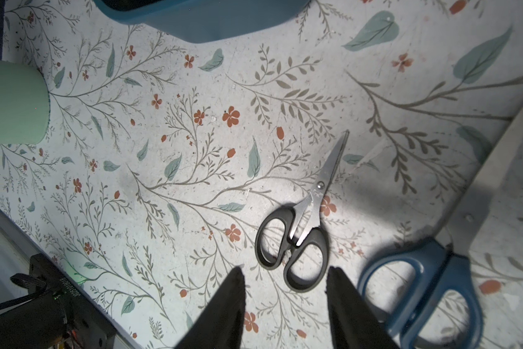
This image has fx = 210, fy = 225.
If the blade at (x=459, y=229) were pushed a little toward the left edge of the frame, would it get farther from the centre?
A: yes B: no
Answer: B
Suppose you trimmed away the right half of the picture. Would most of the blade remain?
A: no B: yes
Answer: A
